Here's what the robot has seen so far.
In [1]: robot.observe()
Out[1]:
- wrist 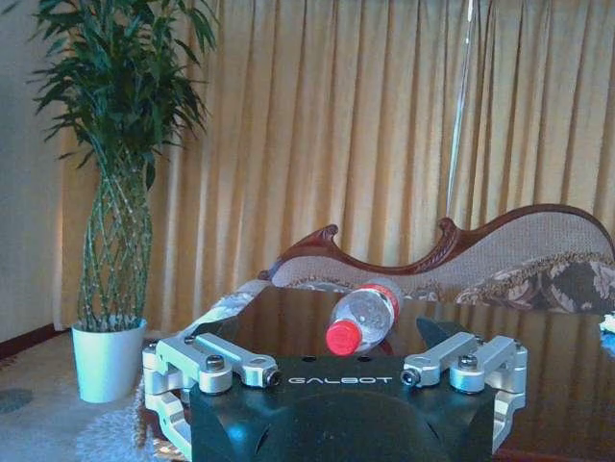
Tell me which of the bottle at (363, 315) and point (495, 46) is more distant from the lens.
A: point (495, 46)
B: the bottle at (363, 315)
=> A
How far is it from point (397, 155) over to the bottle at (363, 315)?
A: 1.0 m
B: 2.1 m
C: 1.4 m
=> B
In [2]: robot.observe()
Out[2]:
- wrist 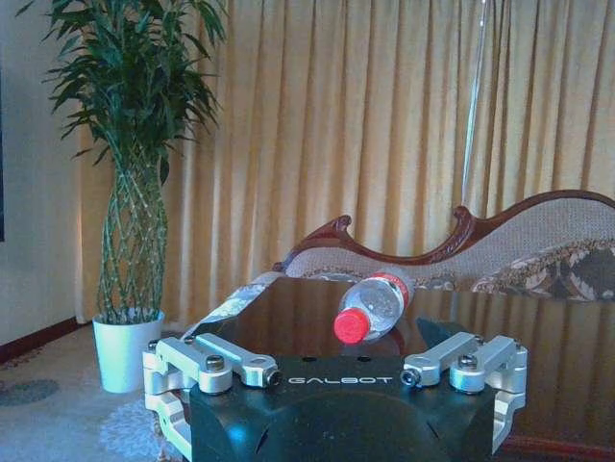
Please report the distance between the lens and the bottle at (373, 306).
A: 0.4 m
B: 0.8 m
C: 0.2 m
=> A
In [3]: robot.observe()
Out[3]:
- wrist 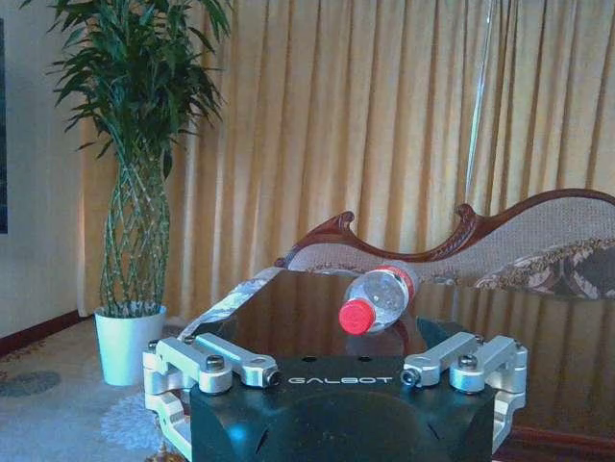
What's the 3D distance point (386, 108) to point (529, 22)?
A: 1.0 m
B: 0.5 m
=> A
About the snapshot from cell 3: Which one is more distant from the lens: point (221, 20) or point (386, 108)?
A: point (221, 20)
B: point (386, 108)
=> B
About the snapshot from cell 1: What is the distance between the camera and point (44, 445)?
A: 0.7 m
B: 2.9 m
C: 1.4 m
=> C
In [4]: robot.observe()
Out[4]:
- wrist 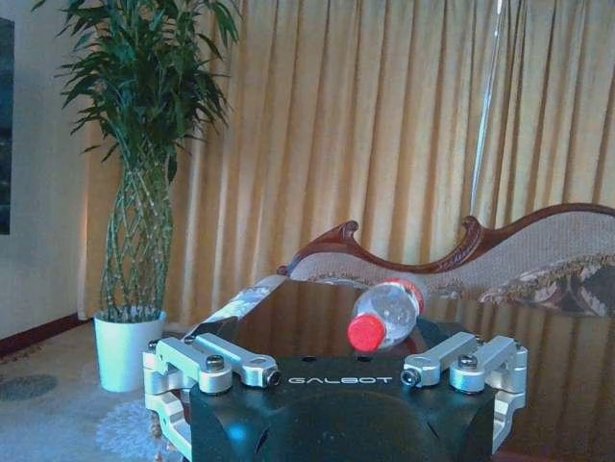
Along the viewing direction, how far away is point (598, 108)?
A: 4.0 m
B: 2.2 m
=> B
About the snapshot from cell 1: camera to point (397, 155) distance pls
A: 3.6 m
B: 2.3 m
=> B
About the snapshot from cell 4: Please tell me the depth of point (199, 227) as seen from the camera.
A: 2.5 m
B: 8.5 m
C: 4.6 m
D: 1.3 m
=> A
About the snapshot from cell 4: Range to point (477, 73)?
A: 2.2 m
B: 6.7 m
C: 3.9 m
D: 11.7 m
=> A
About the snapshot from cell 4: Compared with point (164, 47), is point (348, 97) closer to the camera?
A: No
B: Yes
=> A
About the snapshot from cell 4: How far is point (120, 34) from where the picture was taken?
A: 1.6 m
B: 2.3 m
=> A
